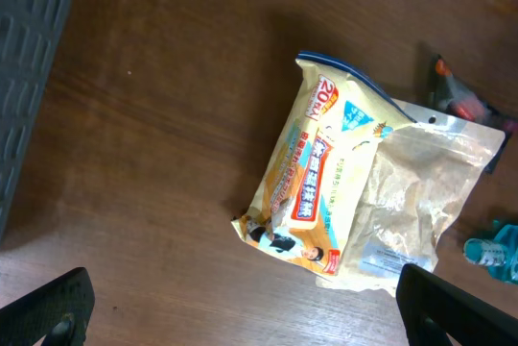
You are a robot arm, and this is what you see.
(1) Would the left-right distance between the orange-and-yellow packet located at <294, 225> and the blue bottle located at <516, 256> start shrinking if the orange-and-yellow packet located at <294, 225> rolled toward the left of the picture?
Solution: no
(2) Suppose the orange-and-yellow packet located at <294, 225> stays put and the blue bottle located at <516, 256> is blown away from it. Would the blue bottle located at <516, 256> drift to the right in the photo?
Solution: yes
